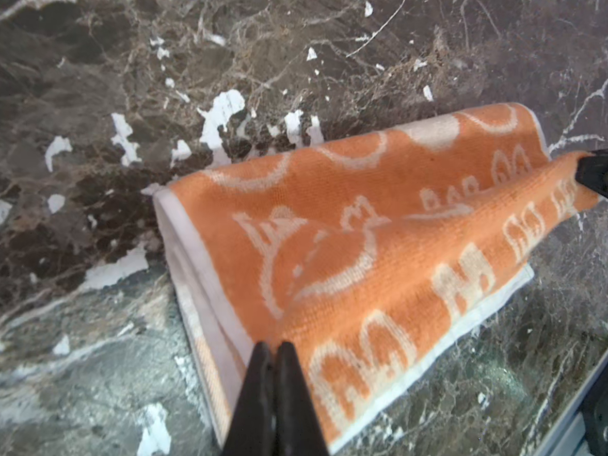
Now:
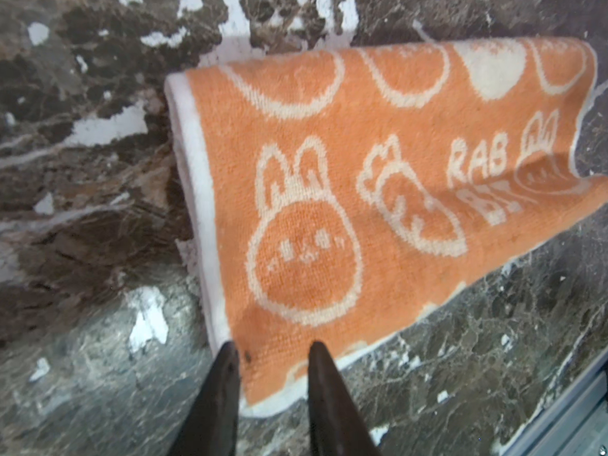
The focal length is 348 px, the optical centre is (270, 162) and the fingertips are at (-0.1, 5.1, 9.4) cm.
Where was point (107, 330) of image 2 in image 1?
[116, 450]
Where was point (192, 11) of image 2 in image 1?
[183, 159]
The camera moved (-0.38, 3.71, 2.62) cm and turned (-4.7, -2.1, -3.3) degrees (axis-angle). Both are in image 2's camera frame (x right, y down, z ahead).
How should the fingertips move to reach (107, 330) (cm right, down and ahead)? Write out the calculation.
Match in image 1: (116, 450)
Lens distortion: small, but non-square pixels can throw off triangulation
Estimated depth ≈ 12.5 cm
Right of the camera ≈ -5.9 cm
Down from the camera ≈ 5.6 cm
Offset = (right, down, depth) - fingertips = (-5.9, 5.6, 12.5) - (-0.1, 5.1, 9.4) = (-5.8, 0.5, 3.1) cm
If I closed now, would that point be between the fingertips? no
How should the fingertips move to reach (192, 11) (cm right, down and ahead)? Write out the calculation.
Match in image 1: (183, 159)
Lens distortion: small, but non-square pixels can throw off triangulation
Estimated depth ≈ 13.0 cm
Right of the camera ≈ -2.9 cm
Down from the camera ≈ -5.3 cm
Offset = (right, down, depth) - fingertips = (-2.9, -5.3, 13.0) - (-0.1, 5.1, 9.4) = (-2.8, -10.4, 3.6) cm
If I closed now, would that point be between the fingertips? no
